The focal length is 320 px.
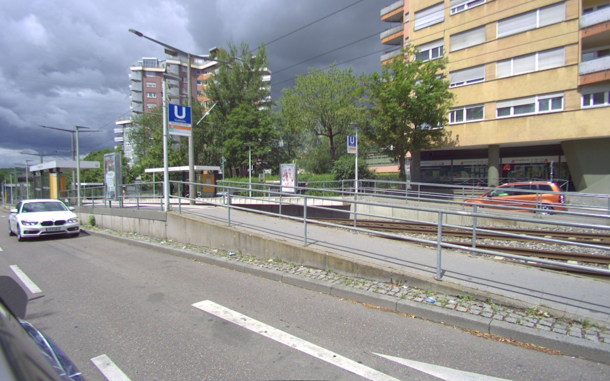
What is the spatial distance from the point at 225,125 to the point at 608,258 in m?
51.6

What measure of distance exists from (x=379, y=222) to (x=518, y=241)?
5.52m

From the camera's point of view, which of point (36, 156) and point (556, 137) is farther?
point (36, 156)

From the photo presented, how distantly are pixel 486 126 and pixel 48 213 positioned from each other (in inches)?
1028

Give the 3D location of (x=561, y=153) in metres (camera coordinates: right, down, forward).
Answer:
(19.15, -2.59, 23.23)

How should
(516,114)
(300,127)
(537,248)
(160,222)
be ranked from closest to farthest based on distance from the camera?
(537,248) < (160,222) < (516,114) < (300,127)

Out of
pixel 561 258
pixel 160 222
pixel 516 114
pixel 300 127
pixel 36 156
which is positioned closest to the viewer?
pixel 561 258

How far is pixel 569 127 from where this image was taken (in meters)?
19.8

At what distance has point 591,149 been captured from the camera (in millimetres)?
20088

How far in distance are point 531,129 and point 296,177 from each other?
16056 mm

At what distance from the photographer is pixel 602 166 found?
778 inches

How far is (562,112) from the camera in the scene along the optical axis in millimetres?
20063

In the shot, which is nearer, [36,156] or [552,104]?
[552,104]

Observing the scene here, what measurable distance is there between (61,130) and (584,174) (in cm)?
5118

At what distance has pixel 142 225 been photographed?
10.4m

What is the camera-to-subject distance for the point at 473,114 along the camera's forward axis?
24.1 m

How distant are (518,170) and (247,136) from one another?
35545mm

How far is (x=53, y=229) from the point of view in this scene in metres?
11.4

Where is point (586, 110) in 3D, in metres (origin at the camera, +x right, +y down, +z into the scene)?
(17.36, -4.67, 19.27)

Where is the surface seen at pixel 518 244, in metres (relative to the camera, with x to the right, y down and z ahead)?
(5.60, 1.37, 8.12)

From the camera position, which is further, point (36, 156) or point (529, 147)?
point (36, 156)

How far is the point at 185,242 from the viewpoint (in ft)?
28.0

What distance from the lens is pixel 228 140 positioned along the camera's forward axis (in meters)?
57.7
